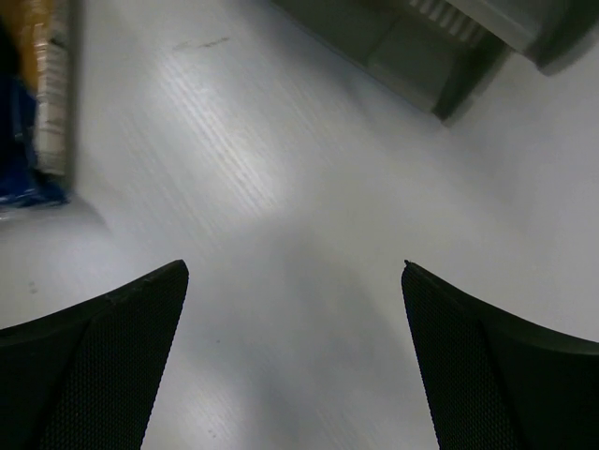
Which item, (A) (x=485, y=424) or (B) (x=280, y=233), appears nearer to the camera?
(A) (x=485, y=424)

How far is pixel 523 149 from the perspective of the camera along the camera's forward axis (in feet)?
0.99

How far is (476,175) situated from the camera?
29.9cm

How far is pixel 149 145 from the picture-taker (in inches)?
10.69

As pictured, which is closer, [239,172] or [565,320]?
[239,172]

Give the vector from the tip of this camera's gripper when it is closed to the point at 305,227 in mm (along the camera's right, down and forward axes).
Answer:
(4, -15, 134)

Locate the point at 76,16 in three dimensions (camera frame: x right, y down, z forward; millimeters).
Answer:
(-170, -151, 266)

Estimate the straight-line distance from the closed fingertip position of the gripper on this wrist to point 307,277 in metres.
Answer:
0.14

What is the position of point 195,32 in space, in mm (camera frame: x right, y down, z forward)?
(-85, -143, 275)

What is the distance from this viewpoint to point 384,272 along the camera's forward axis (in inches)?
11.42

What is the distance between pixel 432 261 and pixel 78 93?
11.72 inches

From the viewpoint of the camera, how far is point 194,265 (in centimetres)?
27.5

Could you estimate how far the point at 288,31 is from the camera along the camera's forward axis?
0.927 feet

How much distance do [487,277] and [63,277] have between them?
1.074ft

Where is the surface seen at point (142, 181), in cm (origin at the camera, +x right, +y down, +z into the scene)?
(-12.2, -3.0, 27.1)

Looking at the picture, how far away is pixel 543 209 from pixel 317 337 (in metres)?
0.21

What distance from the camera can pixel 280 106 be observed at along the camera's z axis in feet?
0.93

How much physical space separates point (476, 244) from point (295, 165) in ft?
0.53

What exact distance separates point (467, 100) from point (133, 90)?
9.60 inches

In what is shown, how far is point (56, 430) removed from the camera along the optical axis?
7.5 centimetres

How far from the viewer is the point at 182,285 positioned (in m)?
0.15

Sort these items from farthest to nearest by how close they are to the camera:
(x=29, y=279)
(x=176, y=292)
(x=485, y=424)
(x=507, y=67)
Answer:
1. (x=507, y=67)
2. (x=29, y=279)
3. (x=176, y=292)
4. (x=485, y=424)

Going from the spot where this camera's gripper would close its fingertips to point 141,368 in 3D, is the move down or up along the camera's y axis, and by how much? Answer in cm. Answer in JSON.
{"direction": "down", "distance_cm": 2.5}

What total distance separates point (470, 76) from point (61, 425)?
0.994 ft

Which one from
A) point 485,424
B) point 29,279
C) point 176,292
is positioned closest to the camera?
point 485,424

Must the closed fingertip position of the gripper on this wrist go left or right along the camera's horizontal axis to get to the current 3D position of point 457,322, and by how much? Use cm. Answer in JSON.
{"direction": "right", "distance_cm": 4.4}
